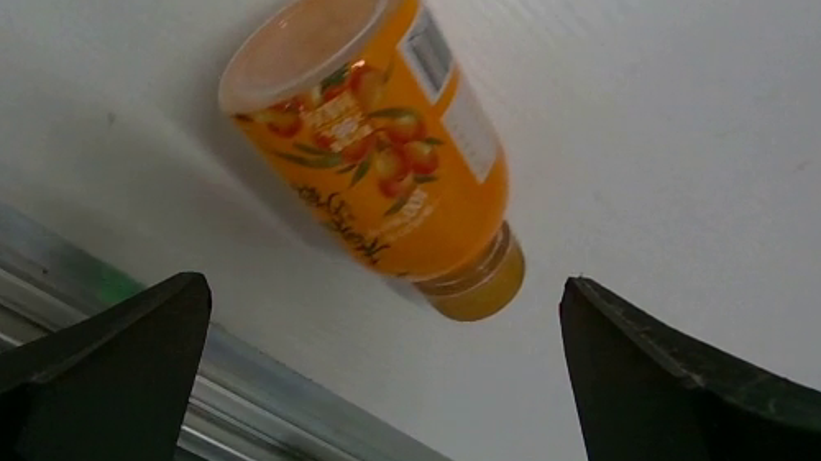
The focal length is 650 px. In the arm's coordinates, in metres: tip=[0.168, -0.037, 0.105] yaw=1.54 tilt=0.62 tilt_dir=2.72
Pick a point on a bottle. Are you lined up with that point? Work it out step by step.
Bottle: at (348, 91)
Spot straight below the gripper: (354, 238)
Offset right in the picture ≈ -0.003 m
Offset up in the picture ≈ 0.043 m
Picture right, in the arm's axes = (cos(yaw), sin(yaw)) = (cos(1.54), sin(1.54)) = (0.031, 1.000)
Picture up, in the arm's axes = (-sin(yaw), cos(yaw)) = (-1.000, 0.031)
Move = offset right × picture right + offset up × picture up = -0.003 × (0.031, 1.000) + 0.043 × (-1.000, 0.031) = (-0.043, -0.002) m
New position = tip + move = (0.168, -0.037) + (-0.043, -0.002) = (0.125, -0.039) m
Distance to move = √((-0.043)² + (-0.002)²) = 0.043 m
Lined up (within 0.02 m)? 0.043 ≥ 0.02, so no
